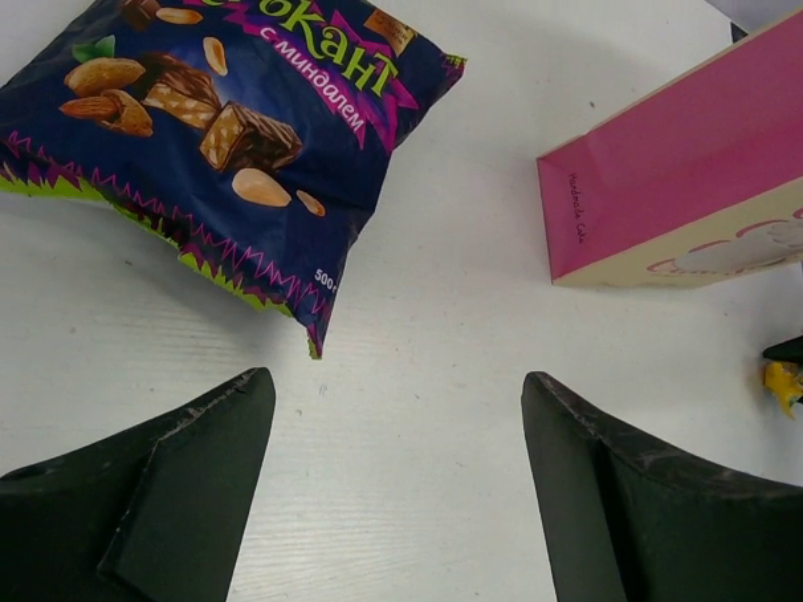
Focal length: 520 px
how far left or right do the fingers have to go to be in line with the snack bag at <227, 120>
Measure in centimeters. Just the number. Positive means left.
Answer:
8.2
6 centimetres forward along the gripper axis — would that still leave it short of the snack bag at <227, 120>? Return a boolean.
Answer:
True
